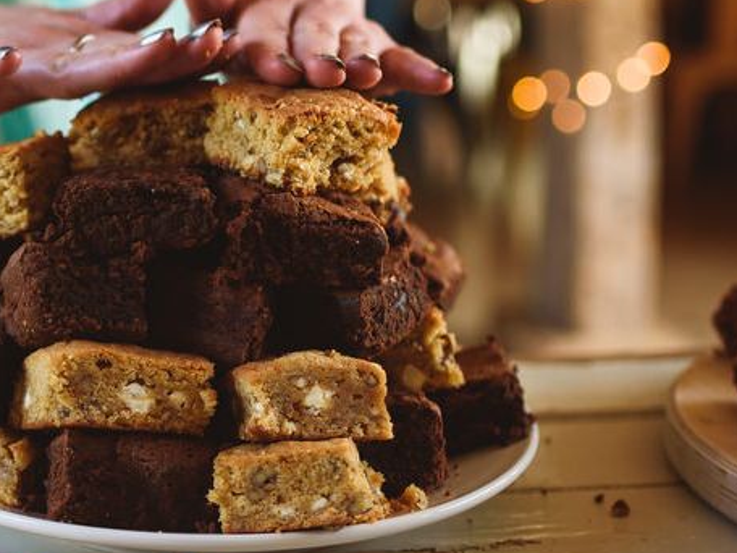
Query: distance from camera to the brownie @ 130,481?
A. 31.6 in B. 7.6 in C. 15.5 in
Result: A.
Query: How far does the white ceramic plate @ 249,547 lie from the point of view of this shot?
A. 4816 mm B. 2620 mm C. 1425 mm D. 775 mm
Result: D.
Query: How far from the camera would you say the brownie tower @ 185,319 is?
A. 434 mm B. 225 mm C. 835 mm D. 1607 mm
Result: C.
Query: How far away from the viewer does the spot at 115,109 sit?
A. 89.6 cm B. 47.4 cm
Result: A.
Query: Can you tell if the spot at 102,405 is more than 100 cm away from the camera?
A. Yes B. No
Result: B.
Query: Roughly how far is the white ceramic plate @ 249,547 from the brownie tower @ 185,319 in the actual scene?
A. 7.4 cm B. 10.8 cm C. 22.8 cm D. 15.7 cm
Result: B.
